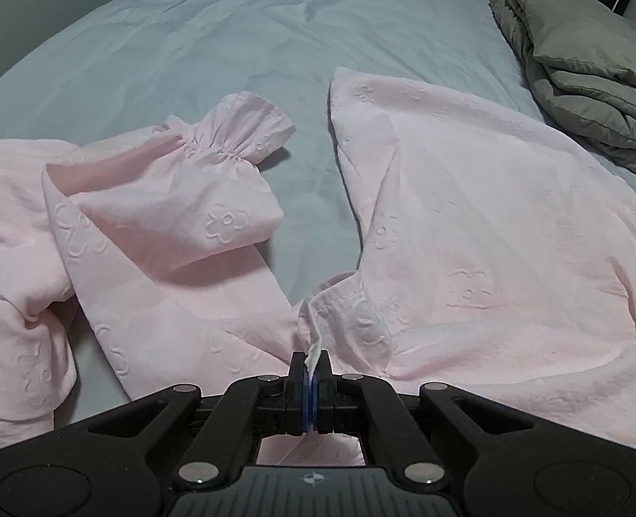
Can you tell how far point (519,380) is from the camera (meters)? A rough figure will do.
Answer: approx. 0.25 m
What's the depth of point (29,54) in this frame (meters)? A rough figure will do.
Answer: approx. 0.47 m
Which is closer: point (617,304), point (100,423)?
Answer: point (100,423)
At what distance from the camera does point (86,199) appear (meters)? A rough figure will do.
Answer: approx. 0.23 m
